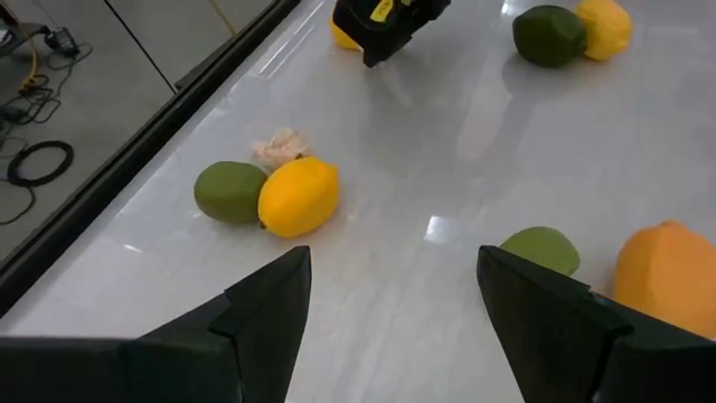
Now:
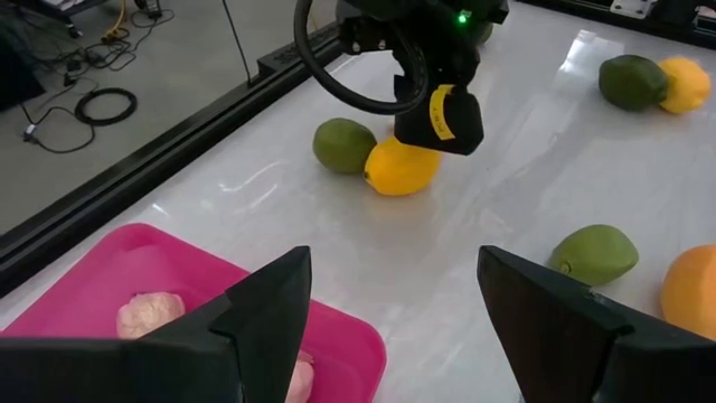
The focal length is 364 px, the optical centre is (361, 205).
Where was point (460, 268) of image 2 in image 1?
[385, 310]
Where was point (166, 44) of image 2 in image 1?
[90, 81]
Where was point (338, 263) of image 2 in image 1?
hidden
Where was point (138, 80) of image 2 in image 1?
[68, 126]
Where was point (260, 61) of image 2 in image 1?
[178, 81]
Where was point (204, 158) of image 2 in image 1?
[81, 239]
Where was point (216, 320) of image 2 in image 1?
on the gripper
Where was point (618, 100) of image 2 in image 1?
[538, 58]
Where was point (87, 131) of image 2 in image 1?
[26, 194]
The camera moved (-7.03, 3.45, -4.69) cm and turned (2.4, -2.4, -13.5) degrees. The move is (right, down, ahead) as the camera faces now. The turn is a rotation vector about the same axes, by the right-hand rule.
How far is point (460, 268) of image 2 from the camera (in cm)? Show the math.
Match in image 1: (385, 310)
Lens distortion: small
Without the rotation = (385, 310) rotated by (-2.4, 2.4, 13.5) degrees = (373, 331)
Disparity in x = 373 − 460 = -87 px
Pixels from centre = 373 − 361 = 12 px
Depth = (focal length × move right − pixels from centre × move ahead) / disparity = (364 × (-7.03) − 12 × (-4.69)) / (-87) = (-2558.92 − (-56.28)) / (-87) = -2502.64 / (-87) = 28.8 cm
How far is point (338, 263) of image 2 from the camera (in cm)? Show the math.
Match in image 1: hidden, so can't triangulate
Estimated depth ≈ 28.9 cm
